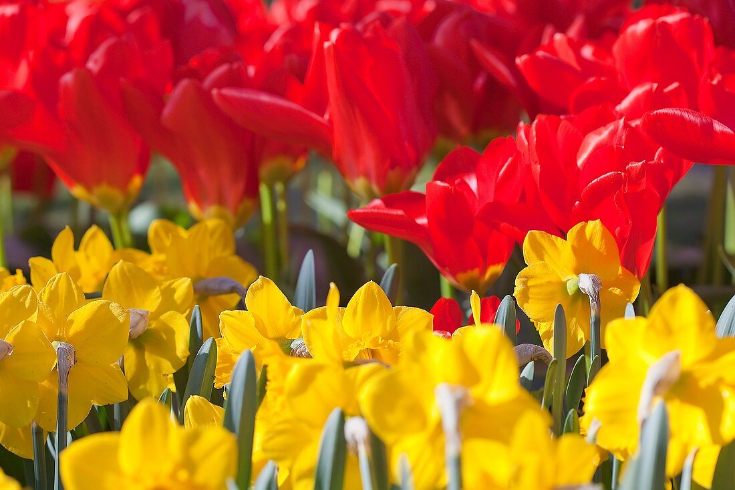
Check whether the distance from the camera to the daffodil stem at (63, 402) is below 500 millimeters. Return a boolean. false
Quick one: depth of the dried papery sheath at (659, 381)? 521 millimeters
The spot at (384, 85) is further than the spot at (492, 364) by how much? 357 millimeters
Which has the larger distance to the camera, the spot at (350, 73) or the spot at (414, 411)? the spot at (350, 73)
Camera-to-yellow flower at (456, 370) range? 508 millimeters
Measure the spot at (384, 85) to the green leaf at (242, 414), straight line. 352 millimeters
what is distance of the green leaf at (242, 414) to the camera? 566 millimeters
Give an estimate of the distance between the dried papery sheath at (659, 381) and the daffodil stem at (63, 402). 260 millimeters
